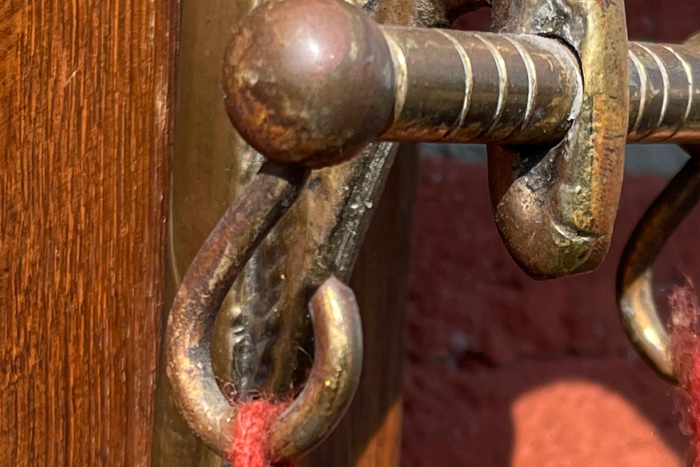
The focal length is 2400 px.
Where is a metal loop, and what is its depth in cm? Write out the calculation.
Position in the image: (205, 312)
Edges: (246, 184), (275, 460)
Apparent size = sqrt((275 - 246)**2 + (460 - 184)**2) = 278 px
True size ~ 4.2 cm
Depth = focal length * true size / apparent size = 2400 * 4.2 / 278 = 36.3 cm
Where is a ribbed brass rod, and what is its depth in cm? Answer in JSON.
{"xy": [479, 84], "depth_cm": 36.2}
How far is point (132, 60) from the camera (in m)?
0.415
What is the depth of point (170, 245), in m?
0.422
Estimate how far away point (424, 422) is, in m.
0.504
